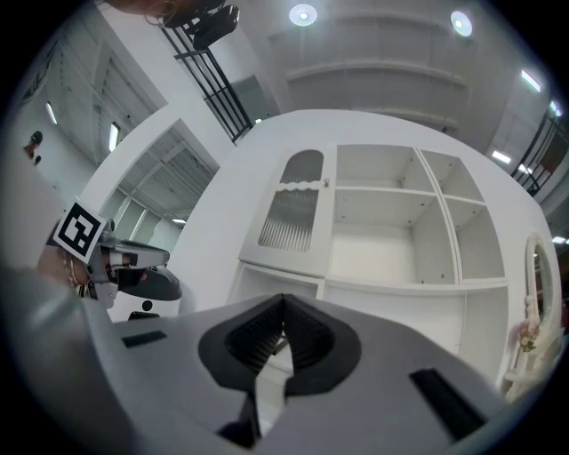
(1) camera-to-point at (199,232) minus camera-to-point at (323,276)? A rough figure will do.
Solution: 707 mm
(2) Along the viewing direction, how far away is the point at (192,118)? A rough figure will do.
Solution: 1084 mm
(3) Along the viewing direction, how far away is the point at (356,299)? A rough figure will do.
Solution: 472 mm
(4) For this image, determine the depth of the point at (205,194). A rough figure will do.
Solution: 1343 mm
